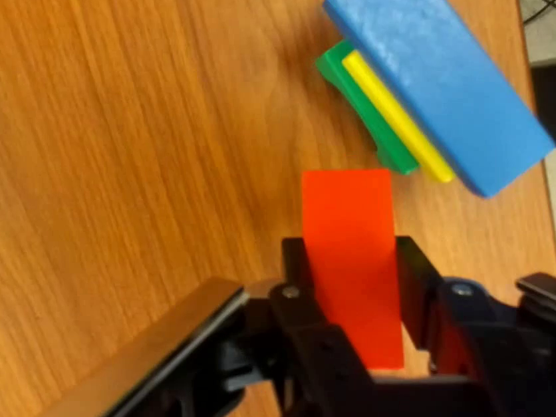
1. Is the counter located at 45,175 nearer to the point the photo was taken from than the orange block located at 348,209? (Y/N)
N
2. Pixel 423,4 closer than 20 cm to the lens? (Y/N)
Y
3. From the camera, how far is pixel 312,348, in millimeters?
Around 96 mm.
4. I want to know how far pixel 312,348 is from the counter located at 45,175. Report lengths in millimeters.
They're about 178 mm apart.
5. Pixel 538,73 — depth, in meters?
Depth: 0.431 m.
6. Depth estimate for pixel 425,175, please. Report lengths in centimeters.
Looks like 23.3 cm.
